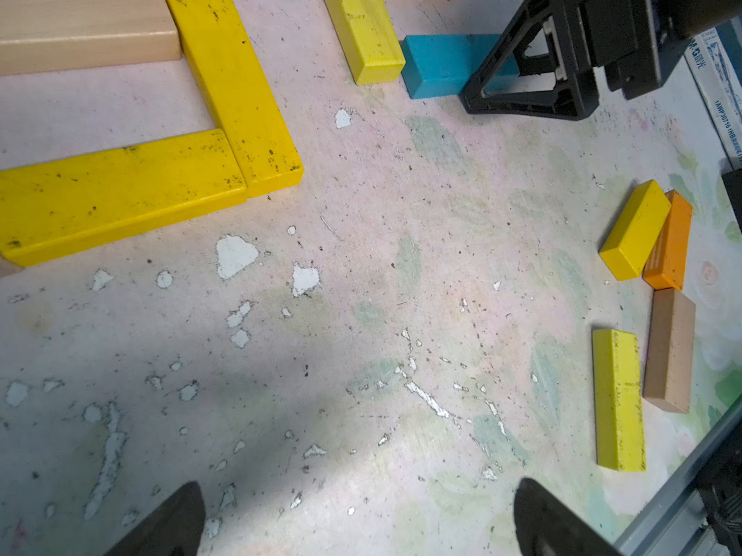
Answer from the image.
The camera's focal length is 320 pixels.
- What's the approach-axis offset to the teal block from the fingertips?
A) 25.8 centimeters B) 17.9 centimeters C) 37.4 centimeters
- B
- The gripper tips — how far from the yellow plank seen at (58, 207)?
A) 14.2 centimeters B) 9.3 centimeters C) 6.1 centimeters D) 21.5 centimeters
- A
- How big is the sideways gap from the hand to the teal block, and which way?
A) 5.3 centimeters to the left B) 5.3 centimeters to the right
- B
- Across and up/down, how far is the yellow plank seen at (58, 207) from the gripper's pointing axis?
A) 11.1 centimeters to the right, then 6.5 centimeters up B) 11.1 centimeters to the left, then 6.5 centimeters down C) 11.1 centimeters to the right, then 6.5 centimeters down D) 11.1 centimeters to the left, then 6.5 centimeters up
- D
